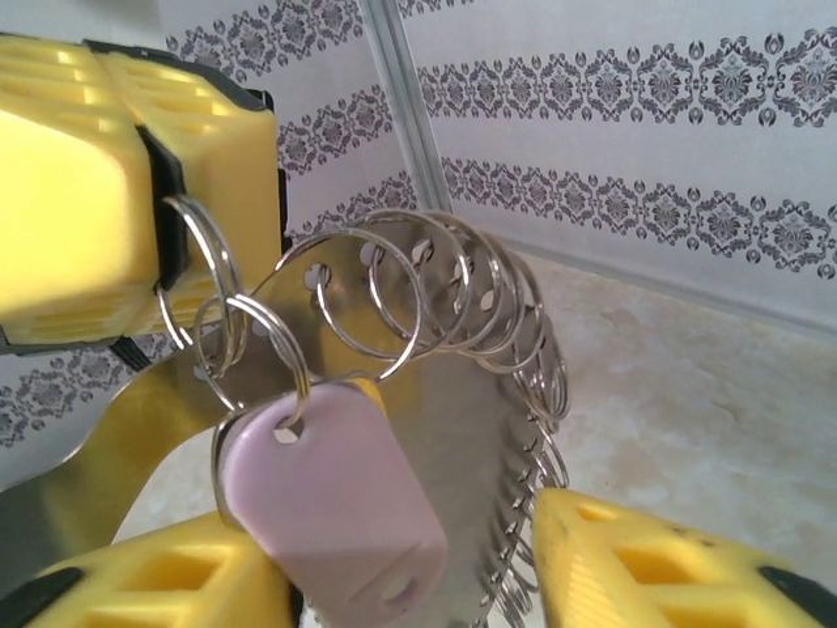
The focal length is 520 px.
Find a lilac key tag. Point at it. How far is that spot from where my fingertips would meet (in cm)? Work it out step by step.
Where the fingertips would meet: at (422, 513), depth ≈ 9.3 cm
Lilac key tag: at (323, 489), depth ≈ 7.0 cm
Ahead = object depth − fingertip depth = 7.0 − 9.3 = -2.3 cm
Right of the fingertips ≈ -1.4 cm
Down from the fingertips ≈ -1.2 cm
Distance = √(ahead² + right² + down²) = √((-2.3)² + (-1.4)² + (-1.2)²) = 2.9 cm
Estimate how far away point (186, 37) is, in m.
0.588
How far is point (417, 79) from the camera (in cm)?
74.2
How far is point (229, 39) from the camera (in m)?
0.615
